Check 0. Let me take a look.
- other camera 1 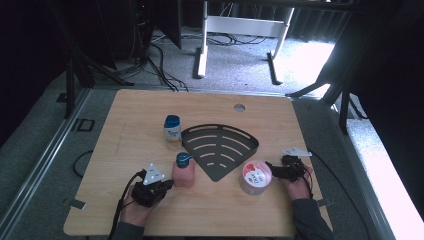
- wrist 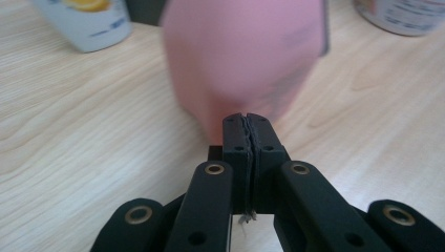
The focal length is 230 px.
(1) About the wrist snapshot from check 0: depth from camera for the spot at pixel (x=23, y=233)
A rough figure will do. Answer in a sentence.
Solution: The distance from the camera to the spot at pixel (x=23, y=233) comes out to 5 in.
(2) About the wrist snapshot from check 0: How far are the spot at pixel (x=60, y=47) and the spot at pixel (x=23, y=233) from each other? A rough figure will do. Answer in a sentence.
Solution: The actual distance between the spot at pixel (x=60, y=47) and the spot at pixel (x=23, y=233) is close to 6 in.
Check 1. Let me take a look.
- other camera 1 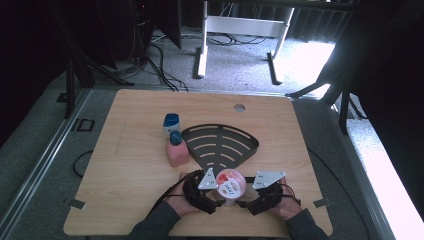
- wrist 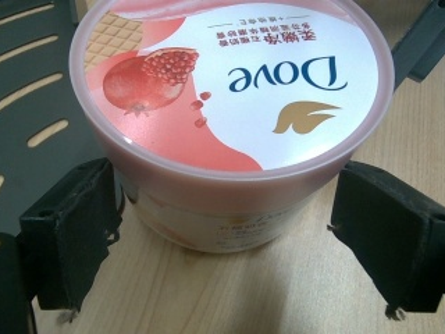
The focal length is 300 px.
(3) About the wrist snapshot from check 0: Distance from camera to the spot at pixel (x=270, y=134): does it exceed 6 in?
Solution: No
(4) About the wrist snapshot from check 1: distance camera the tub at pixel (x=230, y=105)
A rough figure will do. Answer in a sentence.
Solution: The distance between the lens and the tub at pixel (x=230, y=105) is 3 in.
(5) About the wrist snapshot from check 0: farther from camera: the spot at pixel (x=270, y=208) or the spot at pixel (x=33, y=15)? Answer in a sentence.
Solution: Out of the spot at pixel (x=270, y=208) and the spot at pixel (x=33, y=15), the one further from the camera is the spot at pixel (x=33, y=15).
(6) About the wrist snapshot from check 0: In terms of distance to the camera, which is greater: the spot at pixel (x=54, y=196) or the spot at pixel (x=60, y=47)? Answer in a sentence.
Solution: Comparing the spot at pixel (x=60, y=47) and the spot at pixel (x=54, y=196), the more distant object is the spot at pixel (x=60, y=47).
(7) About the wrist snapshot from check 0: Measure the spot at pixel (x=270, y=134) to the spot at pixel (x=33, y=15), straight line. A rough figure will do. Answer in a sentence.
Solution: A straight line from the spot at pixel (x=270, y=134) to the spot at pixel (x=33, y=15) would be 10 in long.
